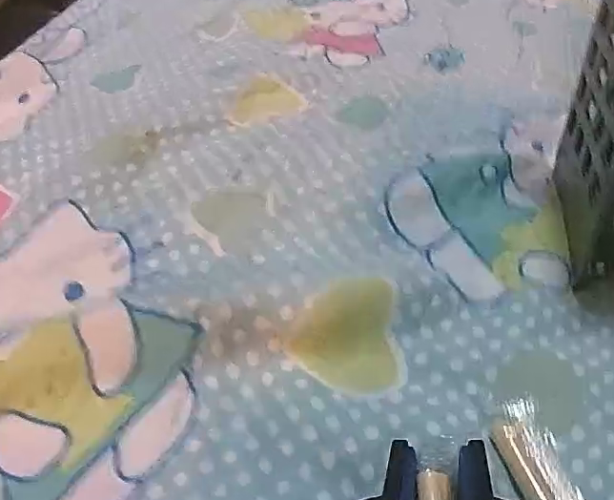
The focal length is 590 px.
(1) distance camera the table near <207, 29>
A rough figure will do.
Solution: About 295 millimetres
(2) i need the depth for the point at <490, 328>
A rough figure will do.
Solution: About 156 millimetres
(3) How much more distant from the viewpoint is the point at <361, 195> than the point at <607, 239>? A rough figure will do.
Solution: About 34 millimetres
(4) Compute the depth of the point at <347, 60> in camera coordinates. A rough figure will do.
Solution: About 269 millimetres
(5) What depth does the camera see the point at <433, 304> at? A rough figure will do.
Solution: About 162 millimetres
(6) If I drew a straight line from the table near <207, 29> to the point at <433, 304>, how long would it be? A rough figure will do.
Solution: About 209 millimetres
